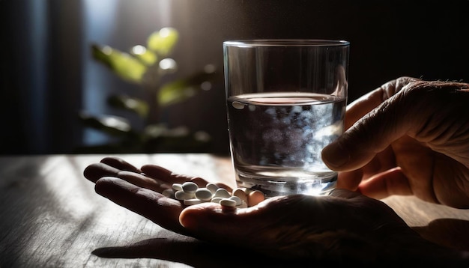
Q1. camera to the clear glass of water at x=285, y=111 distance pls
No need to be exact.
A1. 53 cm

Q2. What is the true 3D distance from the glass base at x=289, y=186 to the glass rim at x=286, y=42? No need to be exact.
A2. 10 cm

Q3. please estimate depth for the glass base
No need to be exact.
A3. 55 cm

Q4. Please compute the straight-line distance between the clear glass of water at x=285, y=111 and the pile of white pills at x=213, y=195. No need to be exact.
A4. 7 cm

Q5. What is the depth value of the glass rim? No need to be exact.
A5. 57 cm

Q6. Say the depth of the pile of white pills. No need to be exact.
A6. 55 cm

